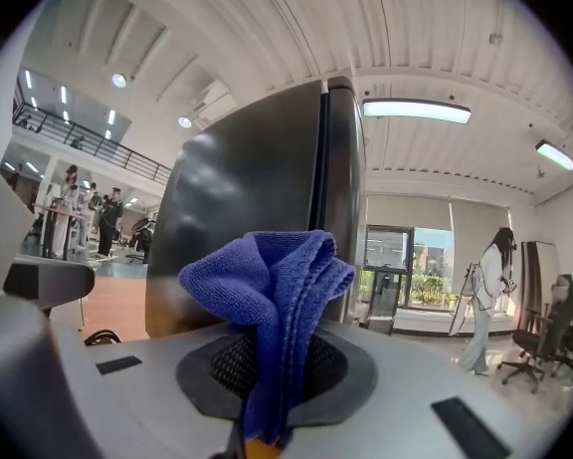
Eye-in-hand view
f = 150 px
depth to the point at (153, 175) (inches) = 183.7
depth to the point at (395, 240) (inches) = 105.6
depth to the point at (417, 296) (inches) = 89.3
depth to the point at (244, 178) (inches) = 5.9
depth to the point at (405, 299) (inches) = 93.0
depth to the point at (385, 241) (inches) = 108.5
